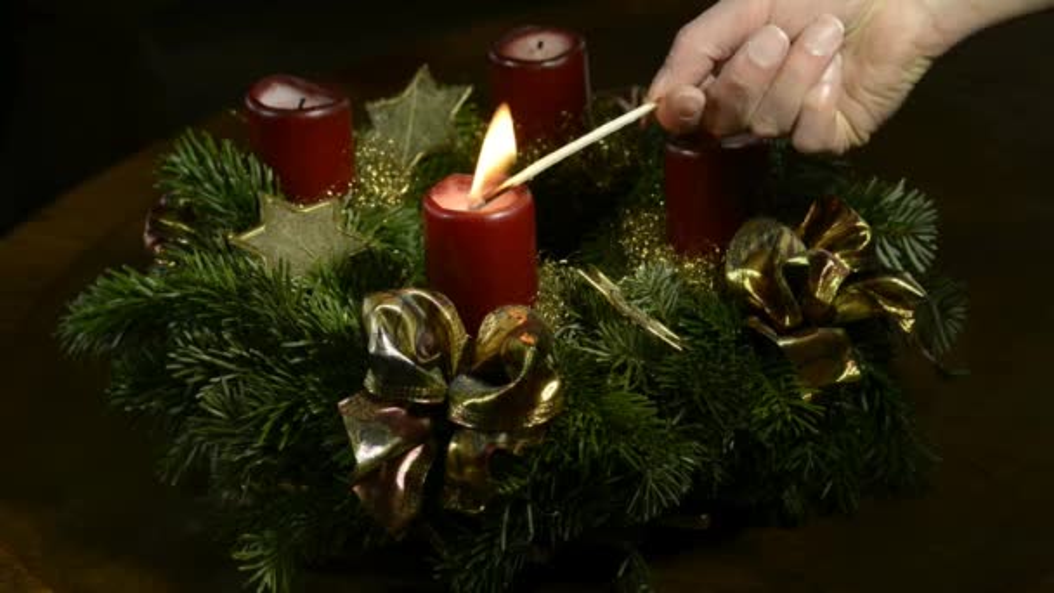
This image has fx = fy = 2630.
The lit red candle @ (x=482, y=234) — how long is it, in inches? Answer: 3.6 inches
Looking at the lit red candle @ (x=482, y=234), how wide is it, in inches? Answer: 1.7 inches
will need to grip the gold ribbon bow @ (x=444, y=401), how wide is it
Use inches. Answer: 3.2 inches
Not the length, the width: how wide is the wooden matchstick, in inches? Answer: 0.2 inches
